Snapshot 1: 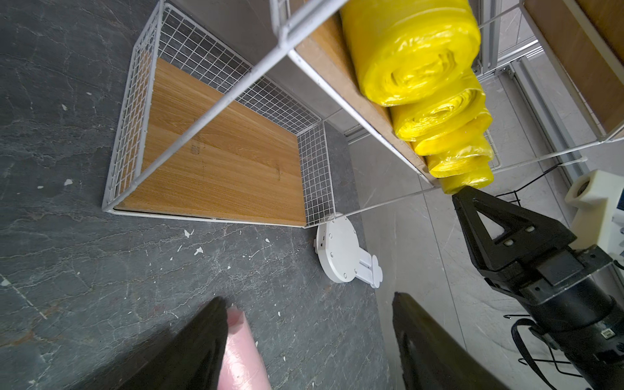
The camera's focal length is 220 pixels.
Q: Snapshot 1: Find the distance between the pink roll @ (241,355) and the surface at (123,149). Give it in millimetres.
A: About 231 millimetres apart.
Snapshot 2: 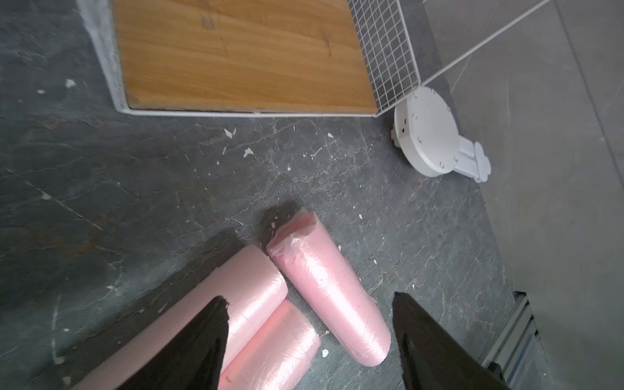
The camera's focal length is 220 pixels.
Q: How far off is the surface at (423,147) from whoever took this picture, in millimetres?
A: 295 millimetres.
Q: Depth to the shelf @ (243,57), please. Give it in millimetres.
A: Depth: 224 millimetres.
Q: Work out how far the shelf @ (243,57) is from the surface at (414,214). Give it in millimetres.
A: About 303 millimetres apart.
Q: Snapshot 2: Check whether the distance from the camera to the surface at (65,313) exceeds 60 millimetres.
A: yes
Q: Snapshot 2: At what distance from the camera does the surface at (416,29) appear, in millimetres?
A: It's about 478 millimetres away.
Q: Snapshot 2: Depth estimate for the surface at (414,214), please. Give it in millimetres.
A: That's 337 millimetres.
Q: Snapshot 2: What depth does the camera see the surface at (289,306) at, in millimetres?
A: Around 177 millimetres.
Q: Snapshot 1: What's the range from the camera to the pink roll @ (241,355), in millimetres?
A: The depth is 231 millimetres.
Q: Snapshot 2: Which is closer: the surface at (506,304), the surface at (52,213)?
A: The surface at (52,213).
